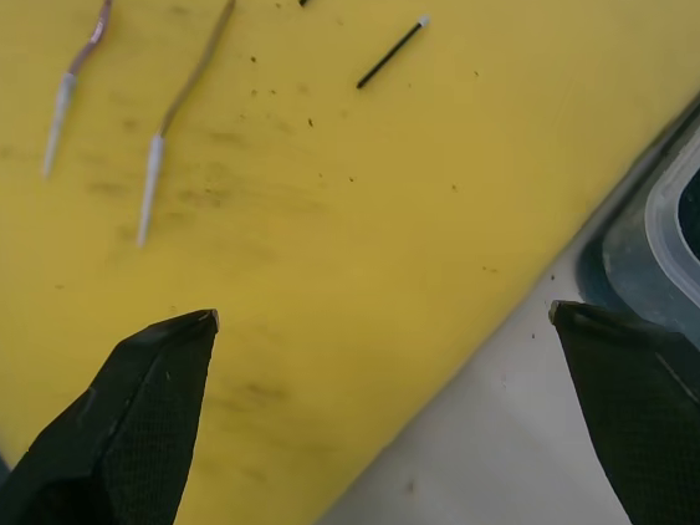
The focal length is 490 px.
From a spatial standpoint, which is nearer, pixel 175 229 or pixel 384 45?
pixel 175 229

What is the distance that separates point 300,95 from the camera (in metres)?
0.20

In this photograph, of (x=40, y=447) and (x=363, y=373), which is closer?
(x=40, y=447)

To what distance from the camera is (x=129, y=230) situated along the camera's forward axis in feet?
0.56

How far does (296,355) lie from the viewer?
0.542ft

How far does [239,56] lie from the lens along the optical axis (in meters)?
0.20

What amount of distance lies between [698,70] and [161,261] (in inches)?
10.96

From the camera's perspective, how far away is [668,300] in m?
0.19

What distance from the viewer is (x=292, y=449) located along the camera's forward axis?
155 millimetres

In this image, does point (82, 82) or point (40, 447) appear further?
point (82, 82)

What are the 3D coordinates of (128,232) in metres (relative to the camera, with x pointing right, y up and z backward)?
(-0.077, 0.011, -0.169)

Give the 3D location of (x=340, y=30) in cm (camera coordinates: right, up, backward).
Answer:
(-0.5, 10.2, -21.6)

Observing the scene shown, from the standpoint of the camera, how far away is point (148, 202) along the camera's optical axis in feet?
0.57

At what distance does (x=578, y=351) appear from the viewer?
0.311 feet

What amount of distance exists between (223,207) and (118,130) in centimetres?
4.9

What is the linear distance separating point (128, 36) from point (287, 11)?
0.220ft

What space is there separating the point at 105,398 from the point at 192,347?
0.02 metres
